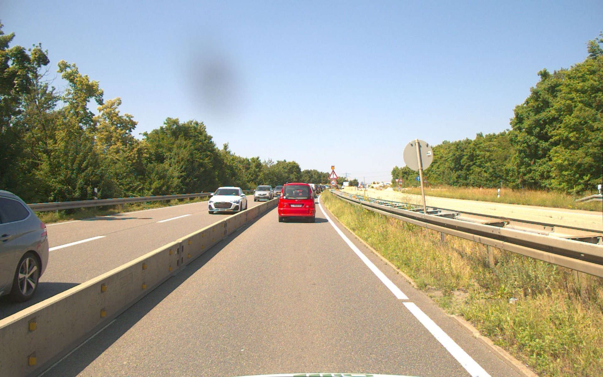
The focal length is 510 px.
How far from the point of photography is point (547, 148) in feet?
149

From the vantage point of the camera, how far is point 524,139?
4599cm

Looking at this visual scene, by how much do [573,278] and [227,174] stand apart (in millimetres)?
72911

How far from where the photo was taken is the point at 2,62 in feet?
66.6

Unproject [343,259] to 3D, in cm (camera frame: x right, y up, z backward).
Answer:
(79, -151, -1087)

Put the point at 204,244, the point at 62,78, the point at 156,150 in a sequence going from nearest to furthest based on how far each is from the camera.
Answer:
the point at 204,244, the point at 62,78, the point at 156,150

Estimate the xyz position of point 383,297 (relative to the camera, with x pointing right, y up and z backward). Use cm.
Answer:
(109, -151, -719)

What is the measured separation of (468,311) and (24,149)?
25185 millimetres

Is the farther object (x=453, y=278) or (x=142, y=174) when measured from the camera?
(x=142, y=174)

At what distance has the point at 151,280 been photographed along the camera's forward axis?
7.10 meters

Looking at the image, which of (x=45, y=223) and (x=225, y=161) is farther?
(x=225, y=161)

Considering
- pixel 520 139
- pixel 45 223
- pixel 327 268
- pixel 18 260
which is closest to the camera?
pixel 18 260

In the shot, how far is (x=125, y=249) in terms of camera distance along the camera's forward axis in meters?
12.4

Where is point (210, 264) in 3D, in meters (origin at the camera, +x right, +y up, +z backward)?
(-1.91, -1.49, -10.07)

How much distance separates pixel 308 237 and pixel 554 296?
10269mm

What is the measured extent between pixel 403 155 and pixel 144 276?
754cm

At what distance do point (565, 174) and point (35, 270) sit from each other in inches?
1529

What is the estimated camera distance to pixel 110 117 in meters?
46.2

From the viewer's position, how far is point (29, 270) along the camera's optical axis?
658 cm

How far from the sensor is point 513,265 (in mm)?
7099

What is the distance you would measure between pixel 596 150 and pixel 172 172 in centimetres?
3584

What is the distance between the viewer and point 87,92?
1379 inches

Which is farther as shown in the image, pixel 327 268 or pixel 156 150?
pixel 156 150
